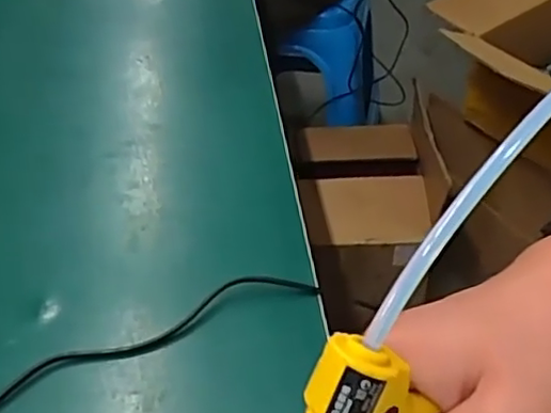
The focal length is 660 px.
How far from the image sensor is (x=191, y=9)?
715mm

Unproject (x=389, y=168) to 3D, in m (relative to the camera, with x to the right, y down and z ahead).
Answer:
(0.203, -0.070, 1.175)

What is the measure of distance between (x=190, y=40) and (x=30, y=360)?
15.46 inches

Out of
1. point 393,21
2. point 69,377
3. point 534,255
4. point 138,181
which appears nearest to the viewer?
point 534,255

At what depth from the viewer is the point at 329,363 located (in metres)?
0.260

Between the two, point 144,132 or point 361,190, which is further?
point 361,190

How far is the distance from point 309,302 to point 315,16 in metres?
0.906

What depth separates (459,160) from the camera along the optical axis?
108.0 centimetres

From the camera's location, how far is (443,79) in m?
2.069

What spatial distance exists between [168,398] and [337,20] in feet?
3.297

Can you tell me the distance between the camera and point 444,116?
1135 mm

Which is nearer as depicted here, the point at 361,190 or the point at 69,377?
the point at 69,377

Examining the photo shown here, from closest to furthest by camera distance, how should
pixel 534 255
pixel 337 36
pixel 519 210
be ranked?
pixel 534 255 → pixel 519 210 → pixel 337 36

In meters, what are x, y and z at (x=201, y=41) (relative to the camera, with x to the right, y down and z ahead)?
(-0.078, -0.175, 0.684)

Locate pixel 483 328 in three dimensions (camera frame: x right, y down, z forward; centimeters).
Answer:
(9.0, 5.2, 29.1)

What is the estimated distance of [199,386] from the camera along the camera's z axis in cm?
40.3

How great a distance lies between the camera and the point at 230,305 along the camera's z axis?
436 mm

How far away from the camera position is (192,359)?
41.3cm

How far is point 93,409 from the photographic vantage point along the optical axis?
0.386 m

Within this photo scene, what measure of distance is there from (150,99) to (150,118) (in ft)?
0.106

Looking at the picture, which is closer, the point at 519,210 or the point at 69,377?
the point at 69,377

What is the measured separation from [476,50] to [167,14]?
42.7 centimetres

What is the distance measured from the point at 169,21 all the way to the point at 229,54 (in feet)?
0.288
